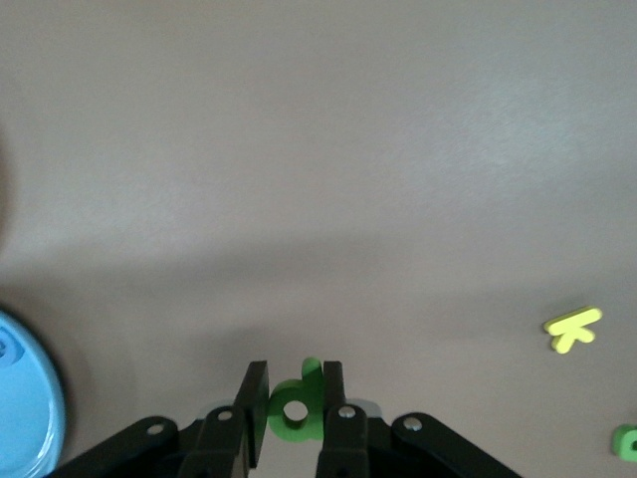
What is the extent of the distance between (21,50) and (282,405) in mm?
331

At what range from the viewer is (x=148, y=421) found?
10.8cm

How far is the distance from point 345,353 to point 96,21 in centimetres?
30.7

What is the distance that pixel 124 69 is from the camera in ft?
0.930

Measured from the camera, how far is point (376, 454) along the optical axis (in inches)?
4.15

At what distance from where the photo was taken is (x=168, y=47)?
0.911 ft

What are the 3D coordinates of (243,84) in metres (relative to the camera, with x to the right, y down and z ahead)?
(-0.055, -0.112, 0.274)

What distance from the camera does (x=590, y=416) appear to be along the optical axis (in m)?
0.269

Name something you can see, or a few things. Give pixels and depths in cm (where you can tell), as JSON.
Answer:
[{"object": "green letter", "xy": [297, 410]}, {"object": "desk", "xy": [318, 149], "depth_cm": 27.2}]

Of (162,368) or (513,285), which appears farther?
(162,368)

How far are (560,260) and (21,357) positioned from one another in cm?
42.3

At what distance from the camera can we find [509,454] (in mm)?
278

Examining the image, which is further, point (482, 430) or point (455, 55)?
point (482, 430)

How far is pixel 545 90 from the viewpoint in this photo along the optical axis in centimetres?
25.0

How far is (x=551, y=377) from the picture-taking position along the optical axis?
26.9 centimetres

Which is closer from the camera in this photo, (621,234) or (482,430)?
(621,234)

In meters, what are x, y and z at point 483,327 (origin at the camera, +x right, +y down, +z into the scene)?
(0.115, 0.061, 0.272)

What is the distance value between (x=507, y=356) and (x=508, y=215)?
0.100 m
